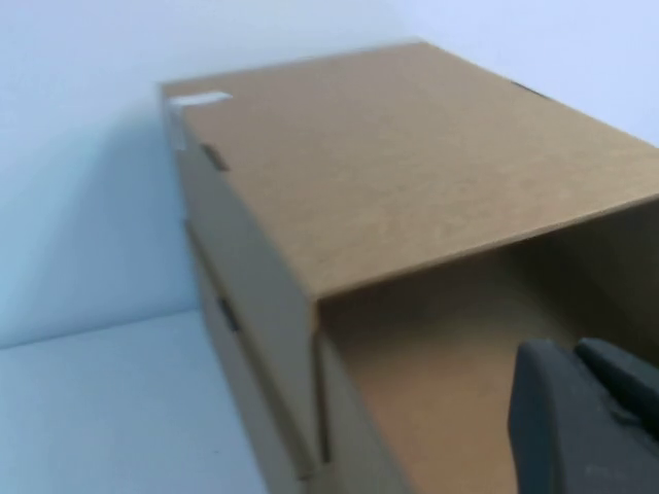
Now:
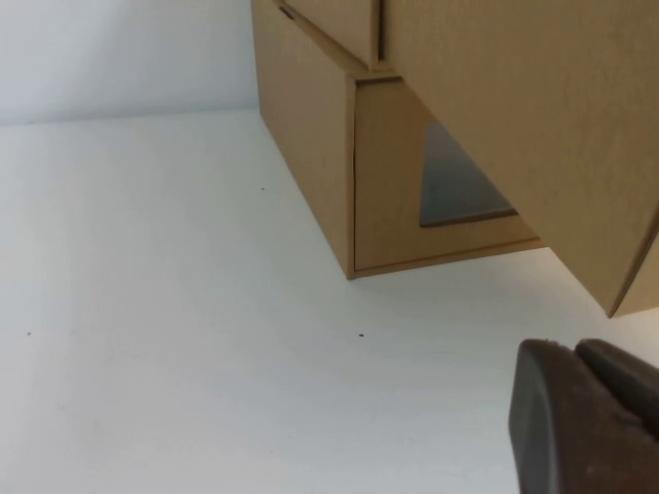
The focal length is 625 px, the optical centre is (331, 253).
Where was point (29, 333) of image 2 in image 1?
out of view
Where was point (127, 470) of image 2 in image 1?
out of view
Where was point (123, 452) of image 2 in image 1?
out of view
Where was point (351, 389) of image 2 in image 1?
out of view
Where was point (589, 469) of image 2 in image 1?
on the gripper
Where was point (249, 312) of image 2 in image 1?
out of view
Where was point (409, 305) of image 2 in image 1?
out of view
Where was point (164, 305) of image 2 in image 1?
out of view
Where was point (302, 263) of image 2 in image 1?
out of view
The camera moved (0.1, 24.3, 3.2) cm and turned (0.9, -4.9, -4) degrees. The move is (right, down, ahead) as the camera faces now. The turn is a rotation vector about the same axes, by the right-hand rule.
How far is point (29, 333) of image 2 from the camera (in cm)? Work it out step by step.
Match in image 1: out of view, so can't triangulate
Depth ≈ 39.6 cm
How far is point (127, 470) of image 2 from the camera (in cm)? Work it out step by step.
Match in image 1: out of view, so can't triangulate
Depth ≈ 30.3 cm
